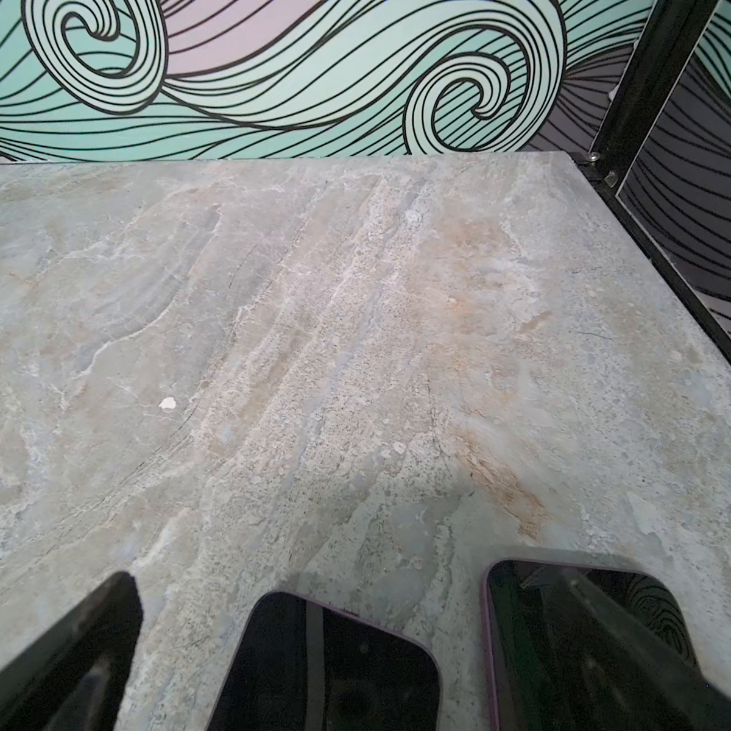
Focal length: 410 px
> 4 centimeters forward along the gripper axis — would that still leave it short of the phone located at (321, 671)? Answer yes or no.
no
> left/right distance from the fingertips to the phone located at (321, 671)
0.5 centimeters to the left
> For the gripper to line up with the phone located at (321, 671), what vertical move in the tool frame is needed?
6.6 centimeters down
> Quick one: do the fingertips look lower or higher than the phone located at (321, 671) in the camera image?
higher
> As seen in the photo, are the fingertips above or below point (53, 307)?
below
